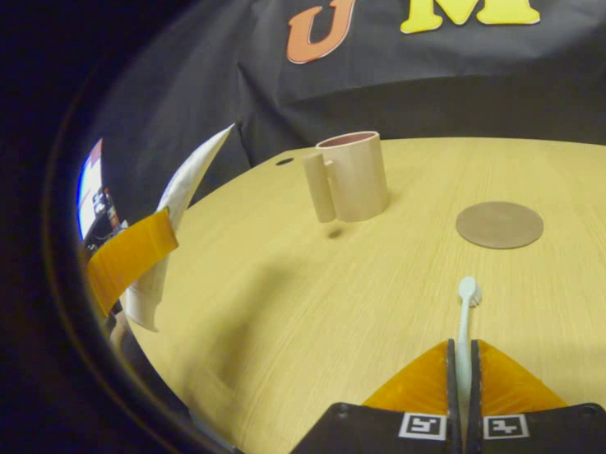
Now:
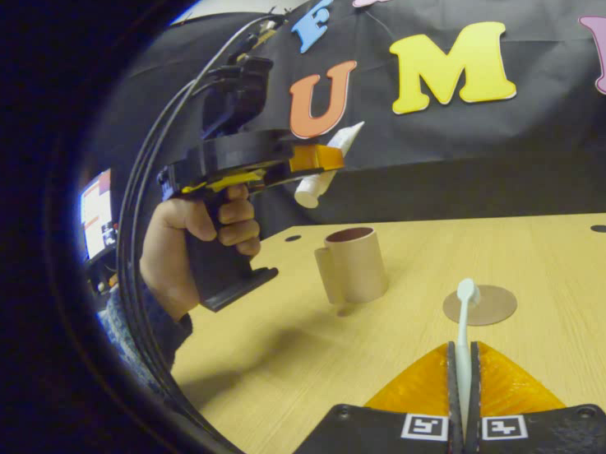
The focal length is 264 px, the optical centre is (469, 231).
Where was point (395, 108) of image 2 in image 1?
[404, 28]
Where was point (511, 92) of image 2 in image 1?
[534, 18]
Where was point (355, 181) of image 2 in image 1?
[355, 98]
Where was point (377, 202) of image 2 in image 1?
[379, 117]
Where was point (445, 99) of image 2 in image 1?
[460, 20]
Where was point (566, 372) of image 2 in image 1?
out of view
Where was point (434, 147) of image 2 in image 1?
[445, 65]
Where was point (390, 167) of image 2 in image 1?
[396, 85]
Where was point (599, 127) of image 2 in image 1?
out of view
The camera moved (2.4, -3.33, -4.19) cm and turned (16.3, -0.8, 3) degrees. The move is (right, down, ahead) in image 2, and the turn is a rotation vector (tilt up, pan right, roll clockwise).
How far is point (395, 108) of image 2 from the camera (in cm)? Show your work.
Match in image 1: (404, 28)
Lens distortion: too large to triangulate
Depth: about 65.5 cm
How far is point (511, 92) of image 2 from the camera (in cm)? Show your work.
Match in image 1: (534, 18)
Lens distortion: too large to triangulate
Depth: about 57.1 cm
